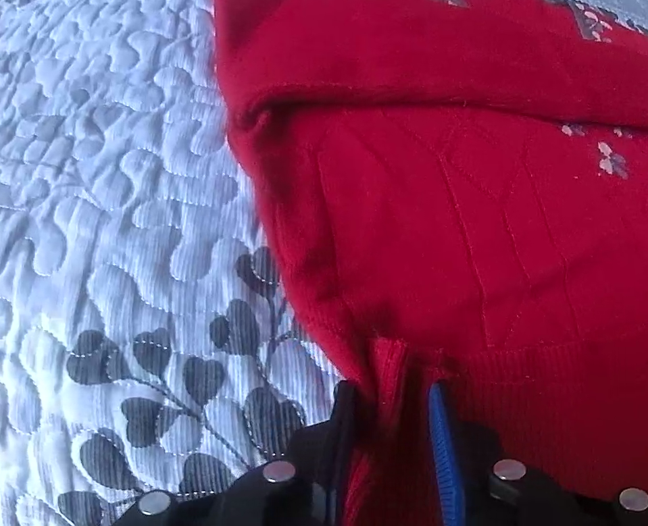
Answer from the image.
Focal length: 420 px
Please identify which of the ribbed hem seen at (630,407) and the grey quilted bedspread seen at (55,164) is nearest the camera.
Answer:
the ribbed hem
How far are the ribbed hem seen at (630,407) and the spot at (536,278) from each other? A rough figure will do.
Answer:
around 0.08 m
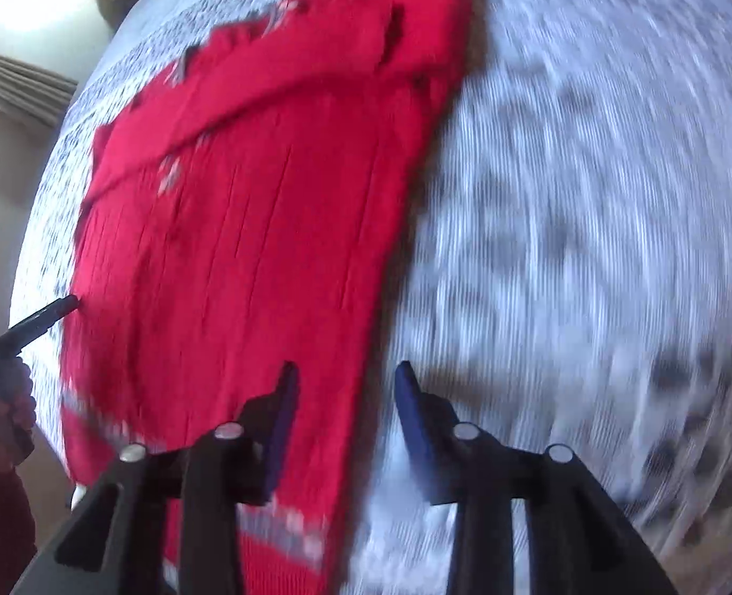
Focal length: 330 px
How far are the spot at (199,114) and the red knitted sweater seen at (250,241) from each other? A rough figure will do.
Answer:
around 0.15 m
